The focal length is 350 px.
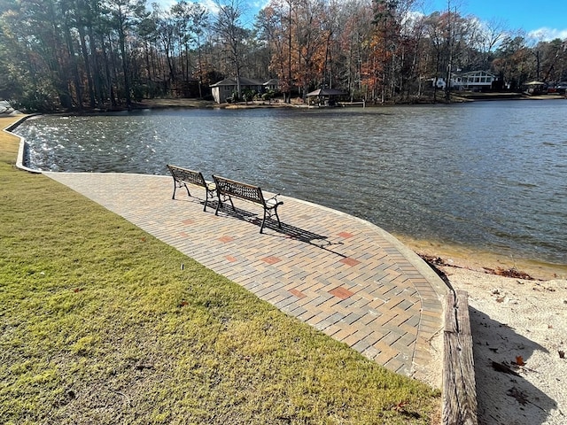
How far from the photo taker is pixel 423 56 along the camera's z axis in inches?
2562

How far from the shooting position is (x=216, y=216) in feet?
24.7

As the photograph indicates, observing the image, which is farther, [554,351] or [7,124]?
[7,124]

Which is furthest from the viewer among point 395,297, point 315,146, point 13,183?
point 315,146

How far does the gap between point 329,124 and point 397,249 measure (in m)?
25.3

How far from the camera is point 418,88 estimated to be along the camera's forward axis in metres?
64.4

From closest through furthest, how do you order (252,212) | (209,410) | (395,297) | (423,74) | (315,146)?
(209,410) < (395,297) < (252,212) < (315,146) < (423,74)

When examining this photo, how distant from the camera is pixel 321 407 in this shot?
2.71 metres

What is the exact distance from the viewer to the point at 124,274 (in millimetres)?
4680

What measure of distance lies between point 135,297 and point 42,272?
57.3 inches

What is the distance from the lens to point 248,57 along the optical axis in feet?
254

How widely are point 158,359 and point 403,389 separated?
2.18 m

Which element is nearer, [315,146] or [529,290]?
[529,290]

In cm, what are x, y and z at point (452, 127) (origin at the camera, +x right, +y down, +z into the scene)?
(1255, -629, 2581)

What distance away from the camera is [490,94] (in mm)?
75500

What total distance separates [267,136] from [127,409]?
21654mm

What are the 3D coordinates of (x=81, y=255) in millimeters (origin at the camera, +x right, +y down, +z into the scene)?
(-2997, 639, 5160)

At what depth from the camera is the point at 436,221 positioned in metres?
8.70

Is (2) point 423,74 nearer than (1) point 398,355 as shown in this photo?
No

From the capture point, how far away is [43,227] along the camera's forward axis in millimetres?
6191

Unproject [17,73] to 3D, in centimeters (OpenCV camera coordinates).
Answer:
(-3287, -1723, 4284)

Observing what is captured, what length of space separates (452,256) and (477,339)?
3.42 metres

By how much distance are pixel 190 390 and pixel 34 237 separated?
447cm
